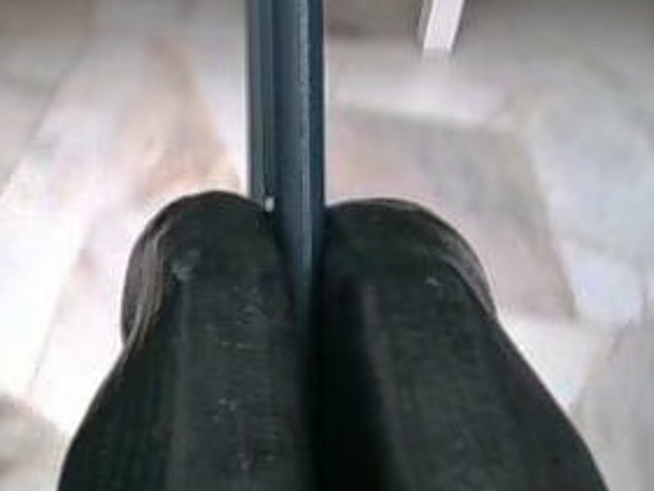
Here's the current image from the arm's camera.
Where along the depth axis is the spot at [420, 357], counting from the camera? Report lengths in cm.
6.8 cm
The spot at [275, 63] is less than 4 cm from camera, true? True or false?
False
Report the depth difference of the spot at [150, 68] with respect to the spot at [236, 264]. Report lengths in cm.
101.2 cm
Work out which of the spot at [208, 240] and the spot at [596, 198] is closer to the camera.
The spot at [208, 240]
